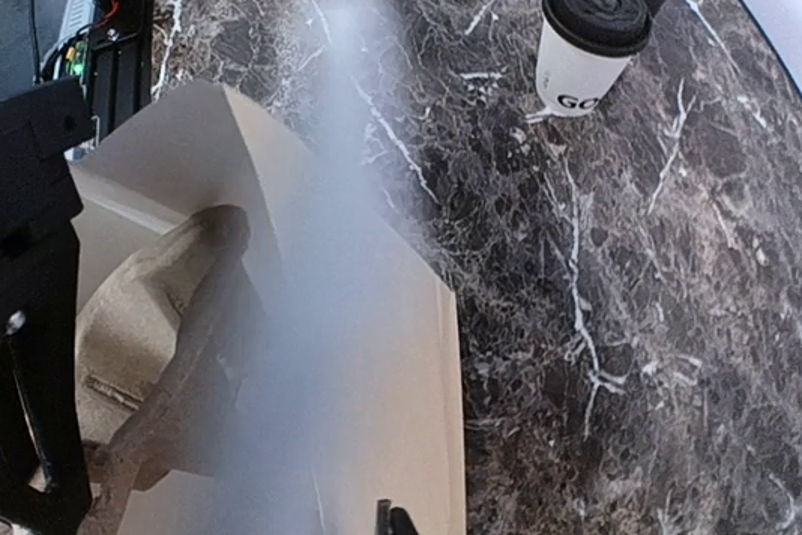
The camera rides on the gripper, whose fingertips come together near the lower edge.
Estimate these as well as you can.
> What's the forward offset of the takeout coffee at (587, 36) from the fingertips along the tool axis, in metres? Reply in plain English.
The takeout coffee at (587, 36) lies ahead of the gripper tips, along the gripper axis, by 0.296 metres.
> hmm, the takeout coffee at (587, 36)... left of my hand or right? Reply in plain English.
The takeout coffee at (587, 36) is positioned to the gripper's right.
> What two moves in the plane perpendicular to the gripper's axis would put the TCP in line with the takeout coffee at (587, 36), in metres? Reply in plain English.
Aligning the claw with the takeout coffee at (587, 36) in the gripper frame takes 0.171 metres right and 0.100 metres up.
